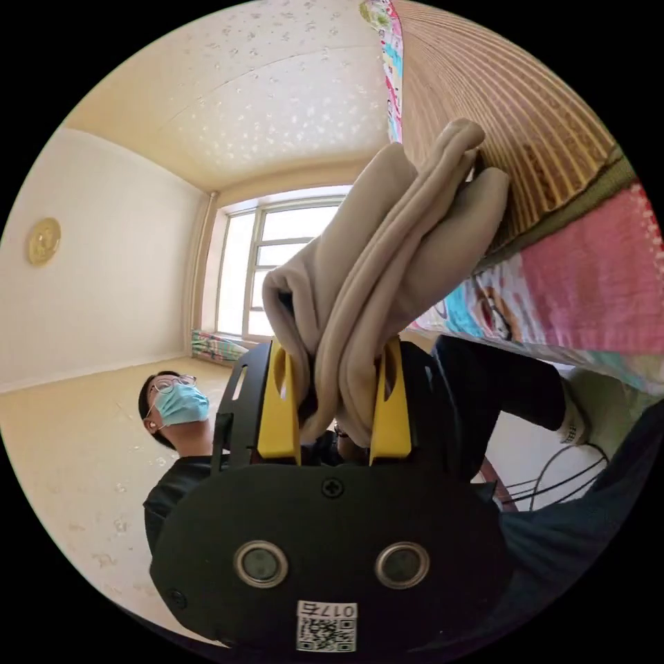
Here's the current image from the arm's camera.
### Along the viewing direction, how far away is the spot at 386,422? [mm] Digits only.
68

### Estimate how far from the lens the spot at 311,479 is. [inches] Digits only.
1.8

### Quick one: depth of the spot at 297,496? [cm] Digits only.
4.2

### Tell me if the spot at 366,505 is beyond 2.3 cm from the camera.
yes

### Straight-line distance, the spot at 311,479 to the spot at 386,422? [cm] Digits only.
3.5

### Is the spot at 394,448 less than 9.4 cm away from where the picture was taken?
yes

